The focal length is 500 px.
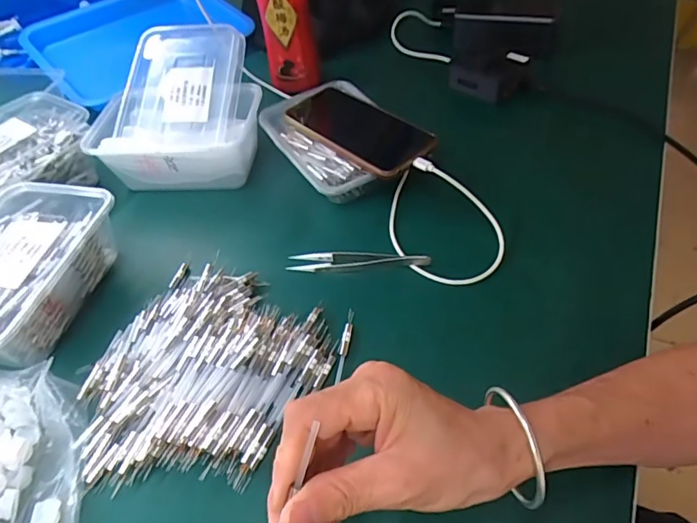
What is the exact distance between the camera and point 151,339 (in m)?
0.393

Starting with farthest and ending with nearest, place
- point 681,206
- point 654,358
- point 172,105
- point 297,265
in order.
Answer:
point 681,206, point 172,105, point 297,265, point 654,358

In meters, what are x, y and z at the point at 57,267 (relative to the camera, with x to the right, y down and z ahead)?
(-0.235, 0.005, 0.402)

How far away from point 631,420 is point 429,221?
24.4cm

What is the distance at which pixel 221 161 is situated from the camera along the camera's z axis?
0.510 m

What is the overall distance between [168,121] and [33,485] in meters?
0.367

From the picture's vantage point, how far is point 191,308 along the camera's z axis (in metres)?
0.399

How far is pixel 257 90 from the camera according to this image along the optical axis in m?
0.544

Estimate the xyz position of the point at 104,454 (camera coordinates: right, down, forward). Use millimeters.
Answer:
(-169, 134, 347)

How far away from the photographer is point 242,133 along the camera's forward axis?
1.803 ft

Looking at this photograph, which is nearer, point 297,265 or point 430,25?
point 297,265

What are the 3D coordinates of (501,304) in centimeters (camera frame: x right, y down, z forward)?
(12.7, 3.6, 41.4)

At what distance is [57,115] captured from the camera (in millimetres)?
552

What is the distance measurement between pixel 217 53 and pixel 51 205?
0.249 metres

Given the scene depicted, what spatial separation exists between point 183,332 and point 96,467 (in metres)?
0.107

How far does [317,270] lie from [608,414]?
0.254m

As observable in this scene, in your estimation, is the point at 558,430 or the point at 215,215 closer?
the point at 558,430

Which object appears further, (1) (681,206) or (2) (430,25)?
(1) (681,206)

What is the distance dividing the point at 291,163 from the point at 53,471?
33.3 centimetres

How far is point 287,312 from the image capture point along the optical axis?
424 millimetres

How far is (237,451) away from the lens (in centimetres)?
33.5

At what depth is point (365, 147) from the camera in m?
0.761

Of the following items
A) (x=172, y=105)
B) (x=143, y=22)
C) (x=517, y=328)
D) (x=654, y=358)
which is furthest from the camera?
(x=143, y=22)
